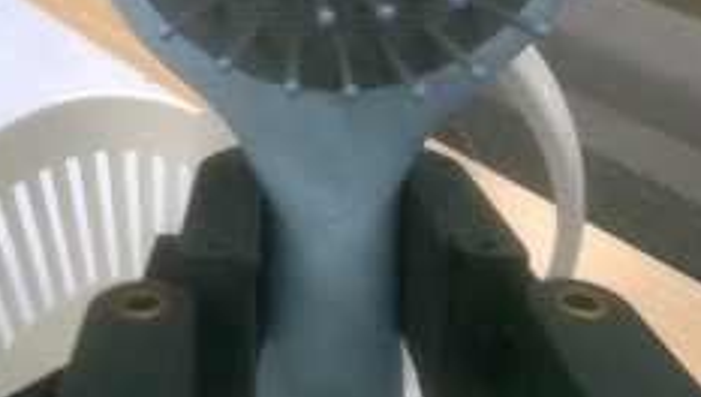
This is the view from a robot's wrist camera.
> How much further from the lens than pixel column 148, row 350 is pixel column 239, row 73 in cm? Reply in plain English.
Around 2.2 cm, I think.
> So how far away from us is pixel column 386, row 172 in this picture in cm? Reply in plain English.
Roughly 9.0 cm.
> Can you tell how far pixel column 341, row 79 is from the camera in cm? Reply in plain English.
That's 8.4 cm.
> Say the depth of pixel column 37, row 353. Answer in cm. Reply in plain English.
I'd estimate 18.9 cm.
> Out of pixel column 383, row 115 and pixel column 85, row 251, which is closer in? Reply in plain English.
That would be pixel column 383, row 115.
